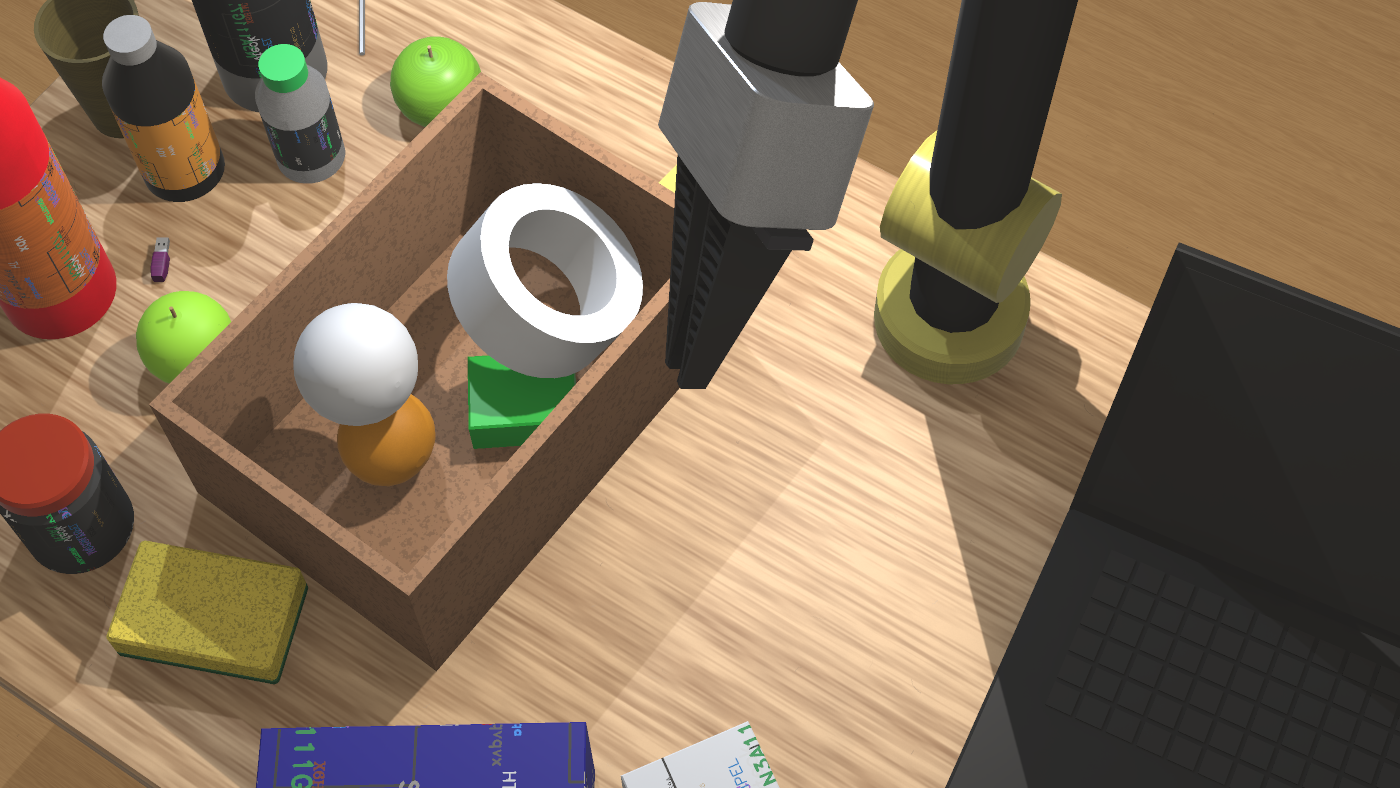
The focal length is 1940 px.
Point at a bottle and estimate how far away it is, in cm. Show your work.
Position in the image: (298, 116)
Endpoints: (263, 124), (331, 102)
Size in pixels = sqrt((331 - 263)^2 + (124 - 102)^2) = 71 px
Real size: about 4.7 cm
Depth = focal length * real size / size in pixels = 1940 * 4.7 / 71 = 128.4 cm
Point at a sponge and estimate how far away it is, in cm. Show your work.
Position in the image: (208, 612)
Endpoints: (121, 595), (295, 627)
Size in pixels = sqrt((295 - 121)^2 + (627 - 595)^2) = 177 px
Real size: about 10.7 cm
Depth = focal length * real size / size in pixels = 1940 * 10.7 / 177 = 117.3 cm
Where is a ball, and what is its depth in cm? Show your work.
Position in the image: (355, 364)
Endpoints: (293, 364), (417, 364)
Size in pixels = 417 - 293 = 124 px
Real size: about 7.2 cm
Depth = focal length * real size / size in pixels = 1940 * 7.2 / 124 = 112.6 cm
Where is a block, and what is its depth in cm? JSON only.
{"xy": [508, 402], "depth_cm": 122.6}
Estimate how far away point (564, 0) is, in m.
2.485
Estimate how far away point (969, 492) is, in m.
1.230
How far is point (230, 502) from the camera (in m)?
1.191
